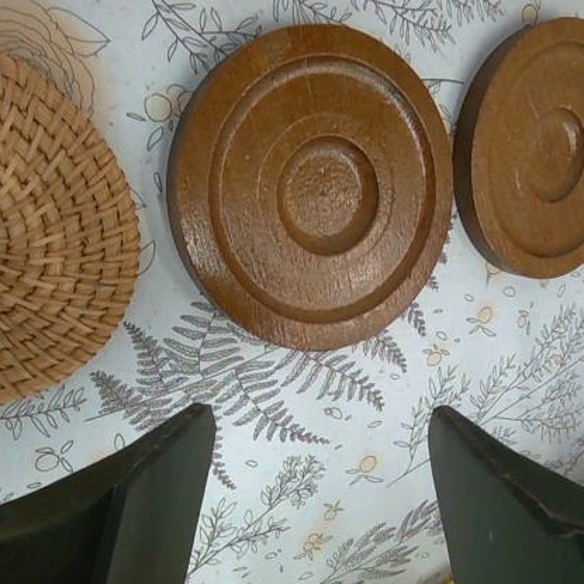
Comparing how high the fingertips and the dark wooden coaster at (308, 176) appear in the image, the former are lower.
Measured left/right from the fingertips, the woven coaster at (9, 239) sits 84 mm to the left.
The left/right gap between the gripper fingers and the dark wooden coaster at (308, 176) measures 4 mm to the left.
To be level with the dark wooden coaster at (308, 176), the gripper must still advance 84 mm.
